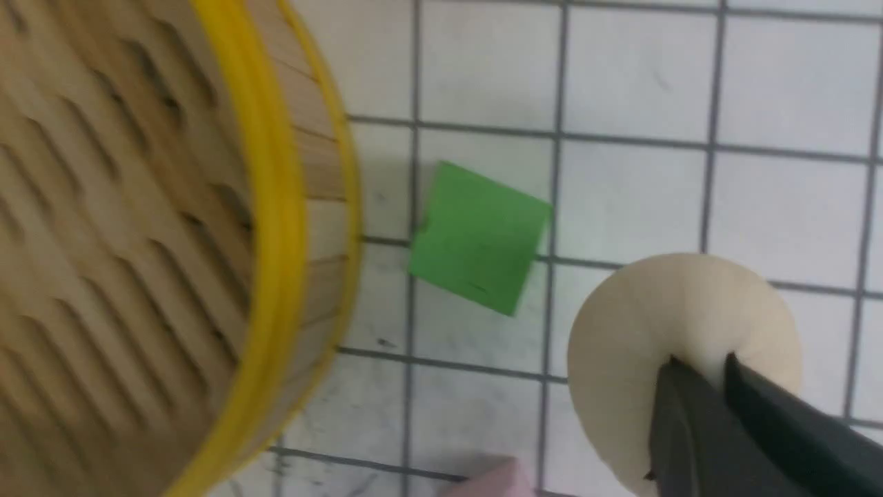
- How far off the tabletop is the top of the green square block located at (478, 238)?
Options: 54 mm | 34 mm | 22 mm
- 34 mm
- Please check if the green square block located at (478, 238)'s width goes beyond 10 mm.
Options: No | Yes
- Yes
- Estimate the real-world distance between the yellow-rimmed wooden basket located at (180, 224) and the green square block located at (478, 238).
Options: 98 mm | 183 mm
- 98 mm
